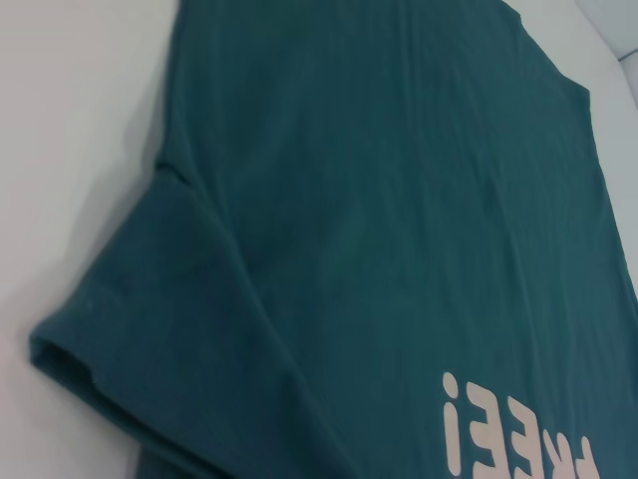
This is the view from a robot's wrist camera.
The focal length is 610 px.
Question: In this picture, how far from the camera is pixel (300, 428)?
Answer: 0.224 metres.

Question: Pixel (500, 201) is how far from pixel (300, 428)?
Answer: 0.283 metres.

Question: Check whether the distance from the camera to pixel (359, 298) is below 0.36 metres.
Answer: Yes.

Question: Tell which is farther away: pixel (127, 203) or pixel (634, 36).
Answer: Pixel (634, 36).

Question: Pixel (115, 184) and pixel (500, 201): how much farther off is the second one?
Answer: 0.235 metres.

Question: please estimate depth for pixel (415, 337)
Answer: 0.303 metres.

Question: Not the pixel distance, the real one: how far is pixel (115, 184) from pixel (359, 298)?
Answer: 0.123 metres.

